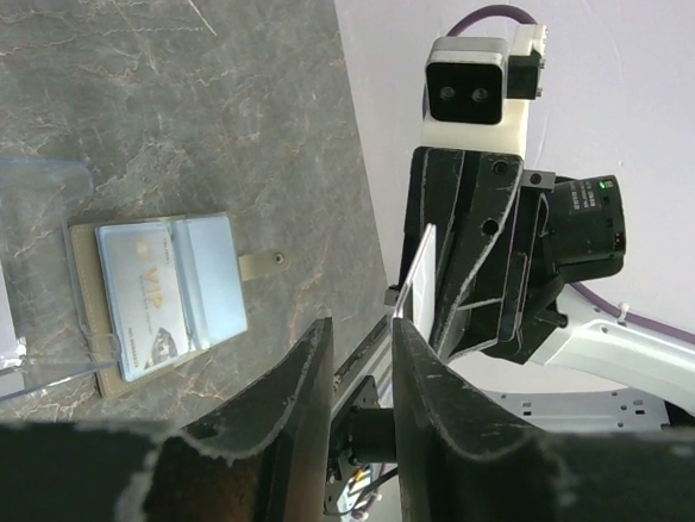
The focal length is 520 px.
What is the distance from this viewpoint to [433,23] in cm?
73.5

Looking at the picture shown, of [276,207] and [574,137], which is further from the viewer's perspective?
[574,137]

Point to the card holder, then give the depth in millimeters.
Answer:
(207, 281), 391 millimeters

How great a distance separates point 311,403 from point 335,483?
506mm

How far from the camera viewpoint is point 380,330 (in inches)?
30.35

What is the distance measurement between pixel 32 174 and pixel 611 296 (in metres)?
0.733

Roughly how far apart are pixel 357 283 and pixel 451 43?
0.468 metres

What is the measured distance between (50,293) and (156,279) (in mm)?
69

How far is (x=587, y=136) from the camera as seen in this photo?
705mm

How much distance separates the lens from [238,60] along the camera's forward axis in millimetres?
493

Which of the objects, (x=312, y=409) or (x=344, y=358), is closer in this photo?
(x=312, y=409)

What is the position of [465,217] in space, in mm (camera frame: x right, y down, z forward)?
(60, -22, 261)

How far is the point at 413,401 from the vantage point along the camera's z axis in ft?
0.291

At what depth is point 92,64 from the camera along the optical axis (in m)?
0.332

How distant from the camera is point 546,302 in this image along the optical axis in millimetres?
370

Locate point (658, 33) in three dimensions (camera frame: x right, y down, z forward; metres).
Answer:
(0.403, -0.293, 0.647)

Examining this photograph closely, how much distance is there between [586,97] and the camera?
0.694 meters

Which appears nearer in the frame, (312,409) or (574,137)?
(312,409)
